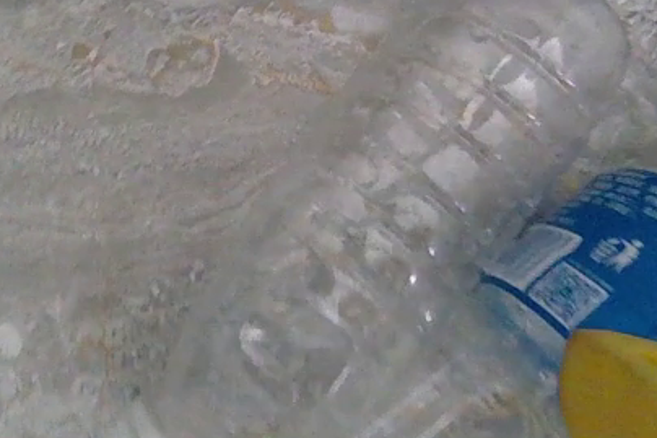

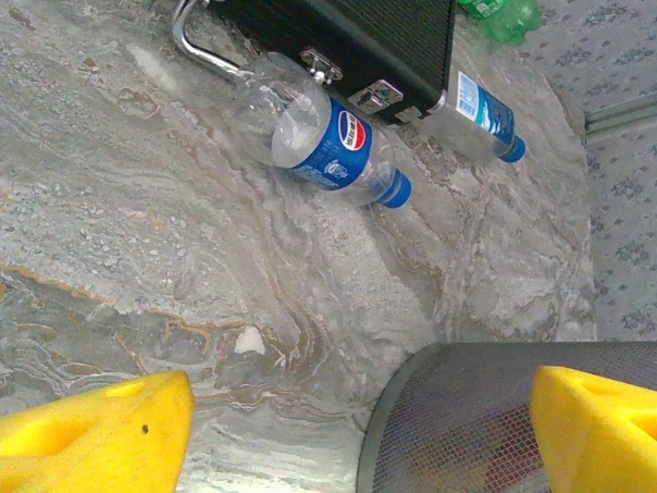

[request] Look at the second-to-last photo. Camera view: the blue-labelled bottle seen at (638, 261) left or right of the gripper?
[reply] right
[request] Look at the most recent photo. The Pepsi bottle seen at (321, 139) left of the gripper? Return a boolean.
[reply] True
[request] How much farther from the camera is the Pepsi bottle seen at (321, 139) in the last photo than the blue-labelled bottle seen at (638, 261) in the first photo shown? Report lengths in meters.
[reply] 0.13
